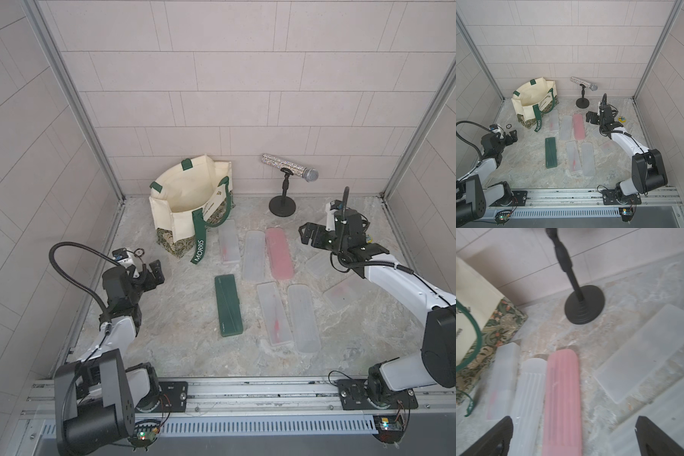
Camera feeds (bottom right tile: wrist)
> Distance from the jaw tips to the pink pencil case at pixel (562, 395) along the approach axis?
0.139 meters
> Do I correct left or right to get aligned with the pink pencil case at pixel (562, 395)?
Left
